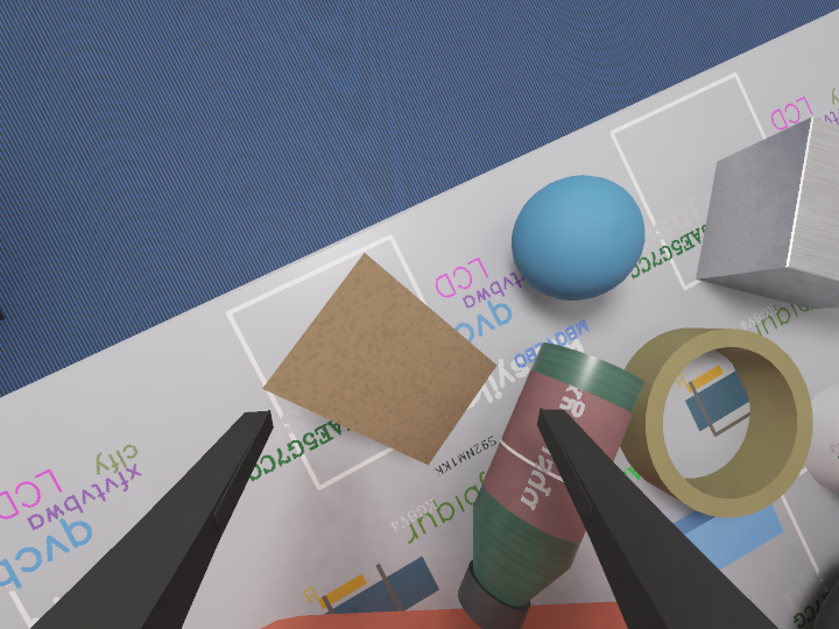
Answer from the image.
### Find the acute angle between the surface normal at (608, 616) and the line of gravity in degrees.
90

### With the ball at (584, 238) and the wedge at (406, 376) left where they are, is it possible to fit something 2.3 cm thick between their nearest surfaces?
yes

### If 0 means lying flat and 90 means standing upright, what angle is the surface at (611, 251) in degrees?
23

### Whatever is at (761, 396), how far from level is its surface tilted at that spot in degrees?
90

